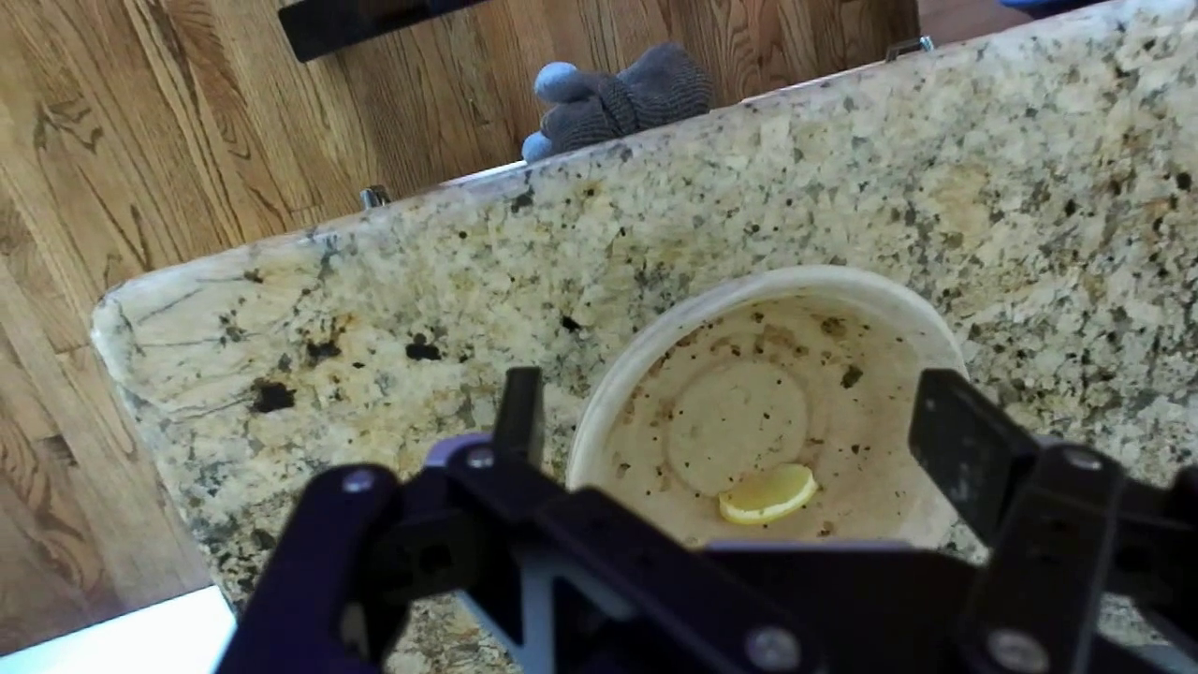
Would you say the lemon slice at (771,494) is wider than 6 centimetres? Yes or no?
no
